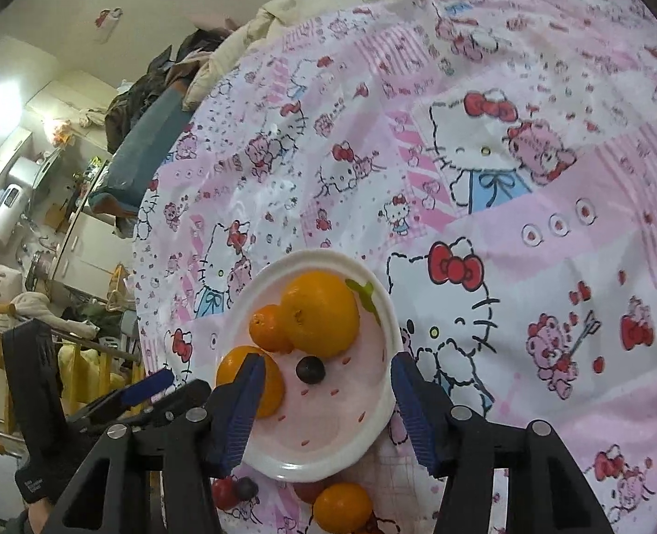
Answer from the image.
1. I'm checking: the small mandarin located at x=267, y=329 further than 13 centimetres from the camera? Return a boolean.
True
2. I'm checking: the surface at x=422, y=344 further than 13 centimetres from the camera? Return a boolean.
True
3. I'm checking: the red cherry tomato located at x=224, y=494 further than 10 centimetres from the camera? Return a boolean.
True
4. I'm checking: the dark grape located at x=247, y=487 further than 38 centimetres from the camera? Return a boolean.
False
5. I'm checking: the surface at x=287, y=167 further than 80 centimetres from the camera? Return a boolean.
False
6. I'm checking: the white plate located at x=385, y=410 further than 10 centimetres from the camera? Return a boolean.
True
